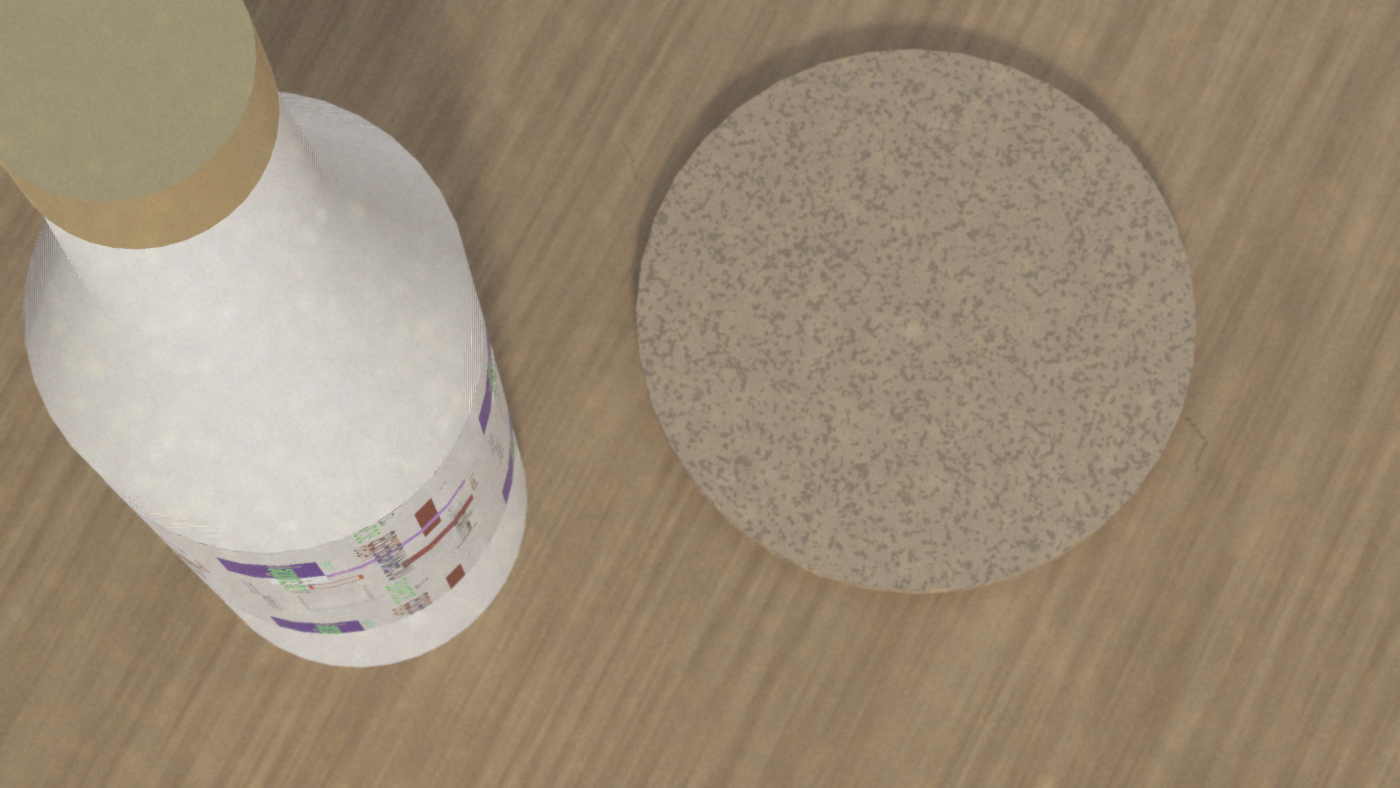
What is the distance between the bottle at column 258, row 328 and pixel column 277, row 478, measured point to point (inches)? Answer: Somewhere around 1.3 in.
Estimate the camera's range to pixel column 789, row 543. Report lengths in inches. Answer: Maybe 20.0 in.
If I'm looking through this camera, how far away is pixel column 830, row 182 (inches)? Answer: I'd estimate 20.7 in.
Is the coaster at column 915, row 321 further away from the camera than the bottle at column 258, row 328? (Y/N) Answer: Y
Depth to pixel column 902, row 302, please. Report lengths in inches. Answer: Around 20.4 in.
